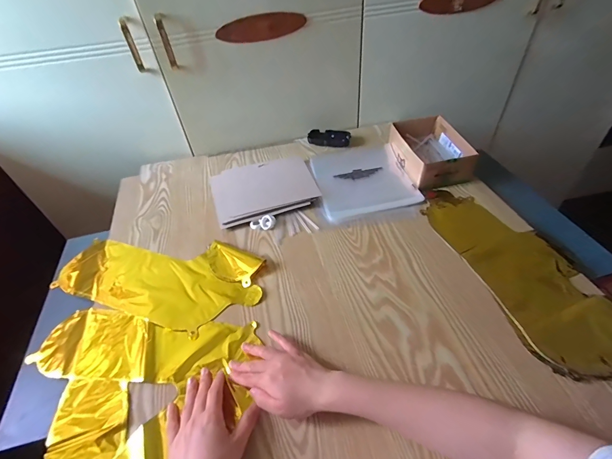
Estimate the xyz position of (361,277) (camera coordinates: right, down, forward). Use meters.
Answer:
(0.097, 0.084, 0.566)

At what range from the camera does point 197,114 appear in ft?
2.611

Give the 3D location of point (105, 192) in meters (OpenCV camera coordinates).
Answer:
(-0.568, -0.103, 0.913)

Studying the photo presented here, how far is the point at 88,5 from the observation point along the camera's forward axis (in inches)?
25.27

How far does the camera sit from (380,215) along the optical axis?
2.211 feet

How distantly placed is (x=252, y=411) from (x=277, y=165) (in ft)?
1.771

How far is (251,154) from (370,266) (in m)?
0.466

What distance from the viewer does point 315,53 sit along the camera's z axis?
0.777m

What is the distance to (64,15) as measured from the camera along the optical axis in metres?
0.656

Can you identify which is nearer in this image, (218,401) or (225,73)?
(218,401)

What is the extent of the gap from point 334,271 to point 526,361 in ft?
1.002

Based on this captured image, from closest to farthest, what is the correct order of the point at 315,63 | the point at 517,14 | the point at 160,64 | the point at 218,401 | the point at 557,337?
the point at 218,401, the point at 557,337, the point at 160,64, the point at 315,63, the point at 517,14

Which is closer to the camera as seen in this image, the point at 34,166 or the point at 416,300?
the point at 416,300

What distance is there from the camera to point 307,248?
62.2cm

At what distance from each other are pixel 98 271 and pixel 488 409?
0.661m

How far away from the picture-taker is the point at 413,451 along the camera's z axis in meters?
0.382

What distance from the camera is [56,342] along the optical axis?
0.529 m

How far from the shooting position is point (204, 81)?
0.753m

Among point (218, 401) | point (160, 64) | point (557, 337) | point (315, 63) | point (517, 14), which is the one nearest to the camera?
point (218, 401)

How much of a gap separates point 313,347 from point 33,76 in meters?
0.835

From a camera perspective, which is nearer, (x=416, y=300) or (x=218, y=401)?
(x=218, y=401)

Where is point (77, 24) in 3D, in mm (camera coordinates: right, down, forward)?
(-473, -424, 669)

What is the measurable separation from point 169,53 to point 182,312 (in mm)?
530
